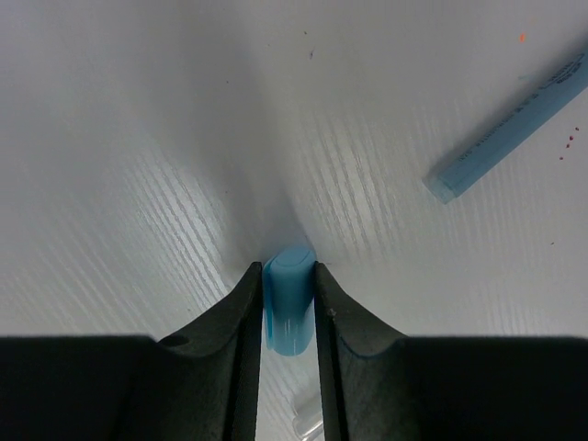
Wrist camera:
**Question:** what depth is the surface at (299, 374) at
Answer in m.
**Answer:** 0.175 m

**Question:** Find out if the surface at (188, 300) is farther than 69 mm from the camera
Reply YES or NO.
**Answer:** YES

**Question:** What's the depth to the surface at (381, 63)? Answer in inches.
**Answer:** 5.1 in

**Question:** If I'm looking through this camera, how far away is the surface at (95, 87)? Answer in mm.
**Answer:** 123 mm

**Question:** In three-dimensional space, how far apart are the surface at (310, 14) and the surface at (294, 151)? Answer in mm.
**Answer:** 47 mm

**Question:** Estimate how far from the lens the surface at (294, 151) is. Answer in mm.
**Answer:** 138 mm

